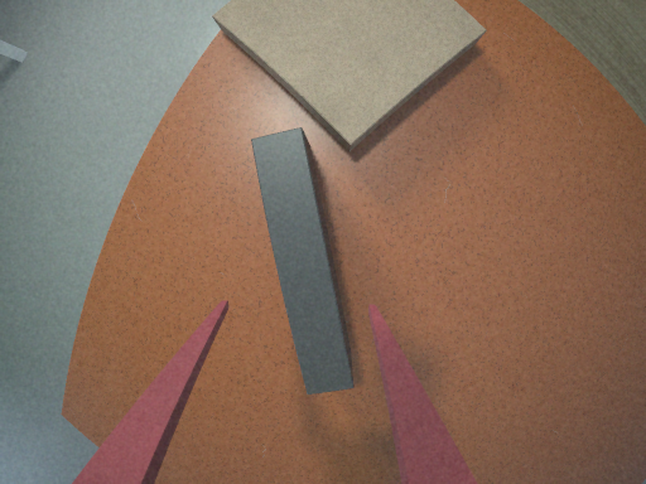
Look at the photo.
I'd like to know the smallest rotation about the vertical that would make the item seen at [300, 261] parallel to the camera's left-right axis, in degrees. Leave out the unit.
79

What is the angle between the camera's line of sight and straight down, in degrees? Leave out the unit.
6

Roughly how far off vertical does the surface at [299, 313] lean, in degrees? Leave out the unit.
90

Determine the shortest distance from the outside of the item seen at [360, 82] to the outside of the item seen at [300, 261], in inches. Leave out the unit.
0.7

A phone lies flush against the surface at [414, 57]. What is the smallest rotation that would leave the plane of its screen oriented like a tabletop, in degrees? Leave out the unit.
0

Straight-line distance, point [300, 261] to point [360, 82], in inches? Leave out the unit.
5.2

